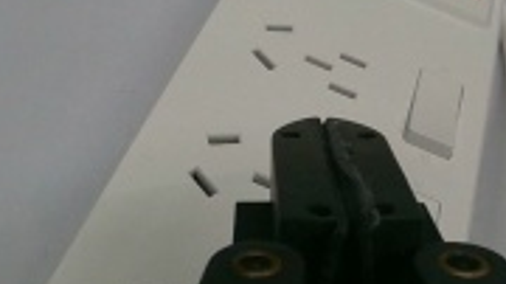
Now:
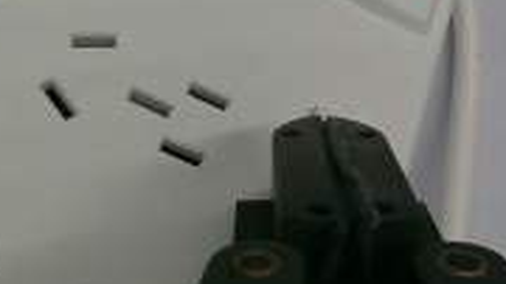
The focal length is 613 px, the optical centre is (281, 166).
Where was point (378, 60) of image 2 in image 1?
[458, 43]
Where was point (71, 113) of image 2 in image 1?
[273, 66]
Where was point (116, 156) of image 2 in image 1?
[302, 91]
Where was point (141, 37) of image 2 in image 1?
[308, 28]
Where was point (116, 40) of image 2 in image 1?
[293, 28]
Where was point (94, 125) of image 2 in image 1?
[286, 73]
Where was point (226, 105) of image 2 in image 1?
[365, 66]
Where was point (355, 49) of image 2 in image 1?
[442, 36]
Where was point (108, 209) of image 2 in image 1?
[302, 120]
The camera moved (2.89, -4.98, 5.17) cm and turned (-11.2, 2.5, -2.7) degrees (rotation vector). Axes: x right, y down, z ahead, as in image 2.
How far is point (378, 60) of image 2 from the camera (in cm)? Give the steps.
Same point in image 1: (458, 43)
Lens distortion: small
Corrected for the turn = (458, 43) rotated by (11.2, -2.5, 2.7) degrees = (448, -78)
Parallax in y = -78 − 60 = -138 px
Pixels from centre = -78 − 166 = -244 px
Depth = (focal length × move down − pixels from centre × move ahead) ÷ parallax = (613 × (-4.98) − (-244) × 5.17) ÷ (-138) = (-3052.74 − (-1261.48)) ÷ (-138) = -1791.26 ÷ (-138) = 13.0 cm
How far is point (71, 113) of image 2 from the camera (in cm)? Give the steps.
Same point in image 1: (273, 66)
Lens distortion: small
Corrected for the turn = (273, 66) rotated by (11.2, -2.5, 2.7) degrees = (253, -64)
Parallax in x = 253 − 71 = 182 px
Pixels from centre = 253 − 281 = -28 px
Depth = (focal length × move right − pixels from centre × move ahead) ÷ parallax = (613 × 2.89 − (-28) × 5.17) ÷ 182 = (1771.57 − (-144.76)) ÷ 182 = 1916.33 ÷ 182 = 10.5 cm
